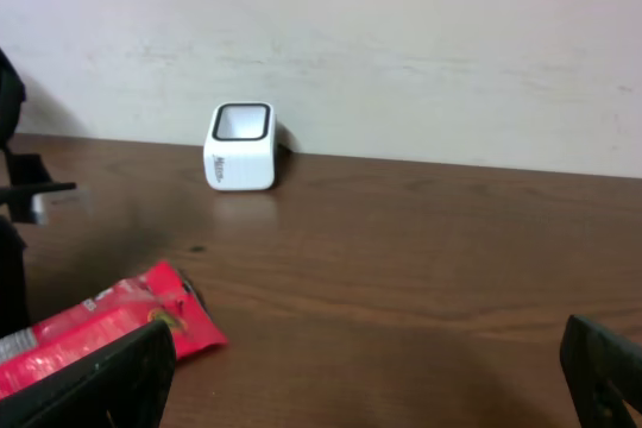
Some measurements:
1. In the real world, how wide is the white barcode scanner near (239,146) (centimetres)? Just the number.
8.6
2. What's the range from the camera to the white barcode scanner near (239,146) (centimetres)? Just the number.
47.8
